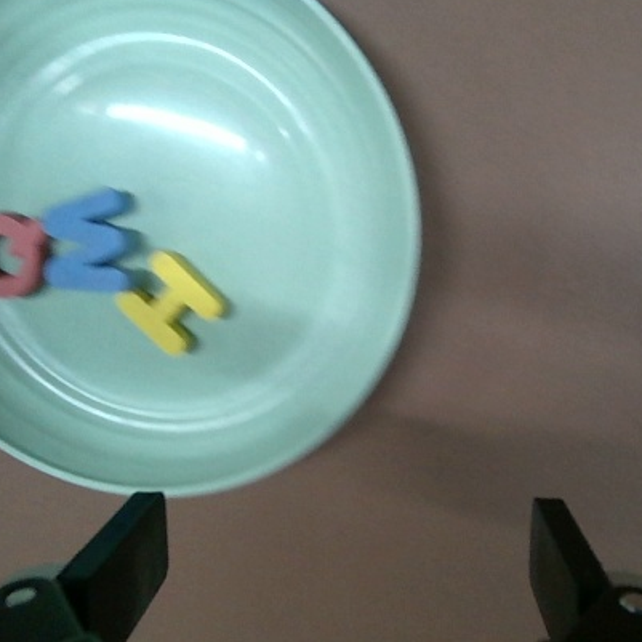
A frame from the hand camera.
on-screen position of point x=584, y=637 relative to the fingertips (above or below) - below
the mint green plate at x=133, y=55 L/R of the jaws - left
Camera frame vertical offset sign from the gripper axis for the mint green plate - up
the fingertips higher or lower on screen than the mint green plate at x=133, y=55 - lower
